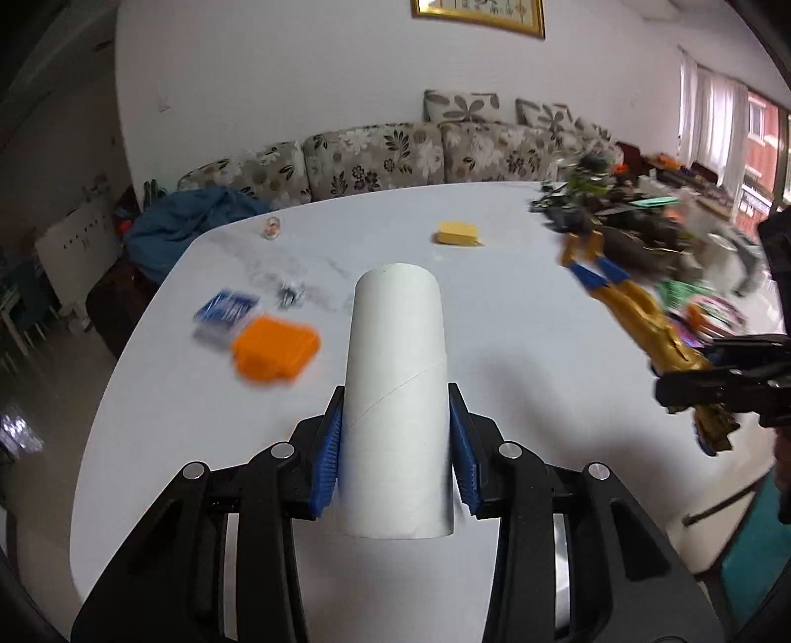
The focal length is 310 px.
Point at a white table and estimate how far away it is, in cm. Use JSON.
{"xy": [163, 421], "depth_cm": 20.1}
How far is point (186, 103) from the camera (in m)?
1.071
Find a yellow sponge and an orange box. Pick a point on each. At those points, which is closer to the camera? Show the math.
Yellow sponge: at (458, 233), depth: about 38.6 cm
Orange box: at (276, 350), depth: about 23.8 cm
Comparison: 23.8 < 38.6
Closer: orange box
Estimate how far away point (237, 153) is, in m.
1.322
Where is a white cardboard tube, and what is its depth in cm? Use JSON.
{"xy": [395, 395], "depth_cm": 10.0}
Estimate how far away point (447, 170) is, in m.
1.492
